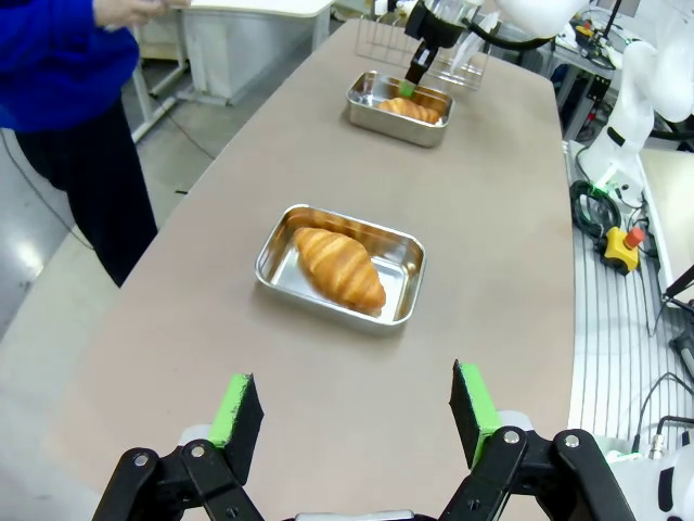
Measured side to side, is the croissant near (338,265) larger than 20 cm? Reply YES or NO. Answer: NO.
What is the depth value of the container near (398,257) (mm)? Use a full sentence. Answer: Seen from the camera, the container near (398,257) lies at a depth of 512 mm.
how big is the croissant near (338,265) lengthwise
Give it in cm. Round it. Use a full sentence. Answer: The longest measurement of the croissant near (338,265) is around 12 cm.
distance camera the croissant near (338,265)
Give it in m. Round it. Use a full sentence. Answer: Seen from the camera, the croissant near (338,265) lies at a depth of 0.46 m.
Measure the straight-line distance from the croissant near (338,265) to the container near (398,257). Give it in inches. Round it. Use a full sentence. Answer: The actual distance between the croissant near (338,265) and the container near (398,257) is close to 4 in.
